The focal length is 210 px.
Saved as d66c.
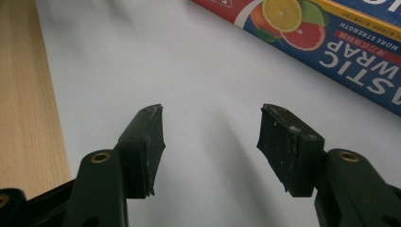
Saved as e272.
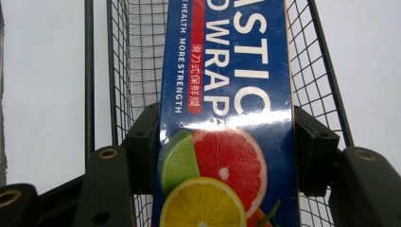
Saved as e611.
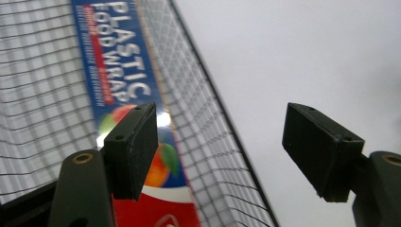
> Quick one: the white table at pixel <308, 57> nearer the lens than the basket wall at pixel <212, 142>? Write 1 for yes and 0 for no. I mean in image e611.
0
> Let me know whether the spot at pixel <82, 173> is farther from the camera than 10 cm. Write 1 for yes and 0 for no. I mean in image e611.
0
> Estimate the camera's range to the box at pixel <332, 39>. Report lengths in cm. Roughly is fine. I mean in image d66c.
13 cm
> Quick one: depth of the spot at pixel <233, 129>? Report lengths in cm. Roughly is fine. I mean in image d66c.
15 cm
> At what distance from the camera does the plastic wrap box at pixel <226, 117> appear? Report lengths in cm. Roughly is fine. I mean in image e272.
8 cm
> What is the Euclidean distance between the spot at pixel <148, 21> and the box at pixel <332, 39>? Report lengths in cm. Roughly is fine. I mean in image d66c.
17 cm
